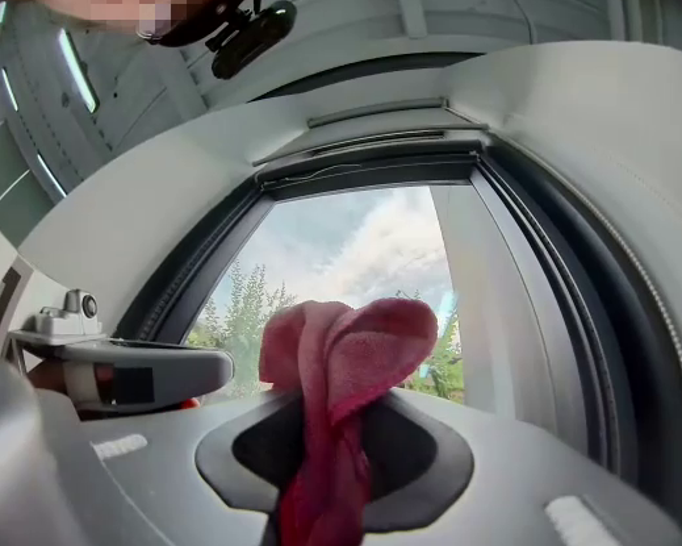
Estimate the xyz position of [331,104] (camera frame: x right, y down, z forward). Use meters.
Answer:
(-0.052, -0.933, 0.930)

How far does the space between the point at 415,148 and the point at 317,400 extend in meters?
0.581

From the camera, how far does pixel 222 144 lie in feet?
1.643

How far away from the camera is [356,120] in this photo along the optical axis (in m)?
0.856

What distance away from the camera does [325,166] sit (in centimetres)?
53.8

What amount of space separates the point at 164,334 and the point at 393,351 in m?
0.453

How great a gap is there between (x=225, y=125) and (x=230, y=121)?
33 millimetres

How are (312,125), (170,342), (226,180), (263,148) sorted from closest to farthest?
(170,342) → (226,180) → (263,148) → (312,125)

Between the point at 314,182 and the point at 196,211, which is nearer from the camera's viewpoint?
the point at 196,211

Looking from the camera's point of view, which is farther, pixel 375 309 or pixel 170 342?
pixel 170 342

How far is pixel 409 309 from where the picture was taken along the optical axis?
88 millimetres

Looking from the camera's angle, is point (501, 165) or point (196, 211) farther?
point (196, 211)

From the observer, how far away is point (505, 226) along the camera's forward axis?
1.006ft

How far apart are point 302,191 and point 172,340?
549 mm

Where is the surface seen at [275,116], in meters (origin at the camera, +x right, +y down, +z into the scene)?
(-0.284, -0.685, 0.730)

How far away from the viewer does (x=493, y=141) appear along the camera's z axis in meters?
0.386

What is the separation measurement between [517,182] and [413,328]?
41.5 cm

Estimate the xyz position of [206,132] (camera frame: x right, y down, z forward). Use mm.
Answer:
(-380, -408, 444)

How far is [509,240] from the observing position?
0.968 feet

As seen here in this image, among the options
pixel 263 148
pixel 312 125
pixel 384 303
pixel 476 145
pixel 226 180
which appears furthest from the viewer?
pixel 312 125

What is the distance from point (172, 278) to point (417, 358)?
479 mm

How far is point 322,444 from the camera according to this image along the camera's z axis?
7.6 cm

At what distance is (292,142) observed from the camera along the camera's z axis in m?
0.791
